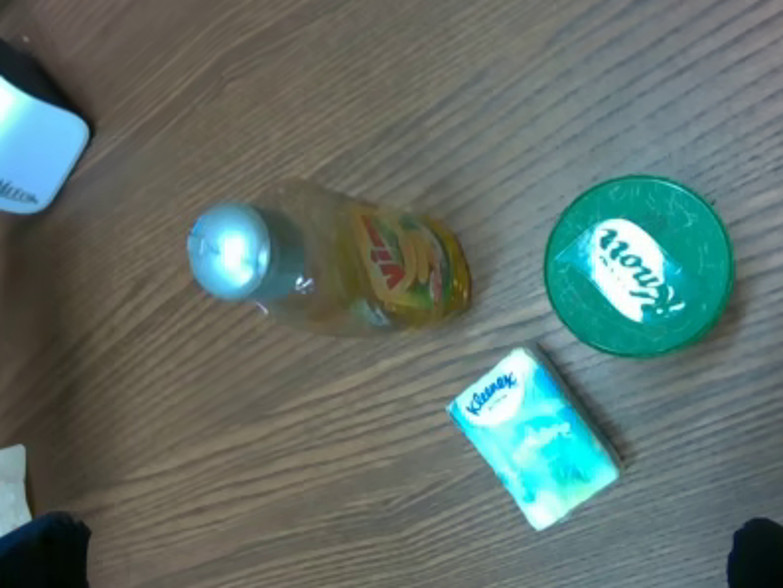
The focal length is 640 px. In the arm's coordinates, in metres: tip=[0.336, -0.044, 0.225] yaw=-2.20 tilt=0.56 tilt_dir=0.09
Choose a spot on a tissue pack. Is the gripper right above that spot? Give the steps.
Tissue pack: at (535, 437)
Going straight down, the gripper lands at: (611, 381)
Error right in the picture ~ -0.031 m
Error up in the picture ~ -0.024 m
Picture right, in the arm's axes = (cos(yaw), sin(yaw)) = (cos(-2.20), sin(-2.20)) = (-0.589, -0.808)
Picture up, in the arm's axes = (-sin(yaw), cos(yaw)) = (0.808, -0.589)
Move = error right * picture right + error up * picture up = -0.031 * (-0.589, -0.808) + (-0.024) * (0.808, -0.589) = (-0.001, 0.039) m
New position = tip + move = (0.336, -0.044) + (-0.001, 0.039) = (0.335, -0.005) m
Length of the move = sqrt((-0.001)**2 + 0.039**2) = 0.039 m
Lined up (within 0.02 m)? 0.039 >= 0.02, so no
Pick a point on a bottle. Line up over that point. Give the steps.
Bottle: at (371, 277)
Going straight down, the gripper lands at: (611, 381)
Error right in the picture ~ -0.077 m
Error up in the picture ~ 0.048 m
Picture right, in the arm's axes = (cos(yaw), sin(yaw)) = (cos(-2.20), sin(-2.20)) = (-0.589, -0.808)
Picture up, in the arm's axes = (-sin(yaw), cos(yaw)) = (0.808, -0.589)
Move = error right * picture right + error up * picture up = -0.077 * (-0.589, -0.808) + 0.048 * (0.808, -0.589) = (0.084, 0.034) m
New position = tip + move = (0.336, -0.044) + (0.084, 0.034) = (0.420, -0.010) m
Length of the move = sqrt(0.084**2 + 0.034**2) = 0.091 m
Lined up to begin with (within 0.02 m)? 0.091 >= 0.02, so no
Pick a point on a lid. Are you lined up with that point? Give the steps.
Lid: at (634, 265)
Going straight down, the gripper lands at: (611, 381)
Error right in the picture ~ 0.017 m
Error up in the picture ~ 0.051 m
Picture right, in the arm's axes = (cos(yaw), sin(yaw)) = (cos(-2.20), sin(-2.20)) = (-0.589, -0.808)
Picture up, in the arm's axes = (-sin(yaw), cos(yaw)) = (0.808, -0.589)
Move = error right * picture right + error up * picture up = 0.017 * (-0.589, -0.808) + 0.051 * (0.808, -0.589) = (0.031, -0.044) m
New position = tip + move = (0.336, -0.044) + (0.031, -0.044) = (0.367, -0.088) m
Length of the move = sqrt(0.031**2 + (-0.044)**2) = 0.054 m
Lined up (within 0.02 m)? 0.054 >= 0.02, so no
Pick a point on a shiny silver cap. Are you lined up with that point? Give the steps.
Shiny silver cap: at (227, 253)
Going straight down, the gripper lands at: (611, 381)
Error right in the picture ~ -0.095 m
Error up in the picture ~ 0.053 m
Picture right, in the arm's axes = (cos(yaw), sin(yaw)) = (cos(-2.20), sin(-2.20)) = (-0.589, -0.808)
Picture up, in the arm's axes = (-sin(yaw), cos(yaw)) = (0.808, -0.589)
Move = error right * picture right + error up * picture up = -0.095 * (-0.589, -0.808) + 0.053 * (0.808, -0.589) = (0.099, 0.046) m
New position = tip + move = (0.336, -0.044) + (0.099, 0.046) = (0.435, 0.002) m
Length of the move = sqrt(0.099**2 + 0.046**2) = 0.109 m
Lined up (within 0.02 m)? 0.109 >= 0.02, so no
